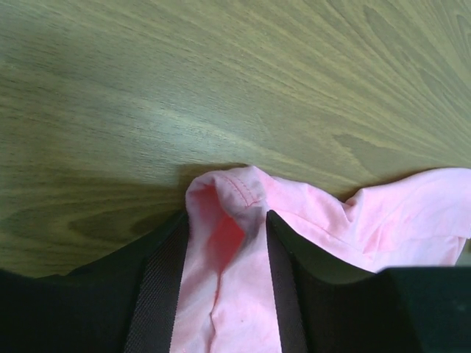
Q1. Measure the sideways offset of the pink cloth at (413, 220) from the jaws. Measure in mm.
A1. 224 mm right

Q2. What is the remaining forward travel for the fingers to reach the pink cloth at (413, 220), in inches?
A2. 4.0 in

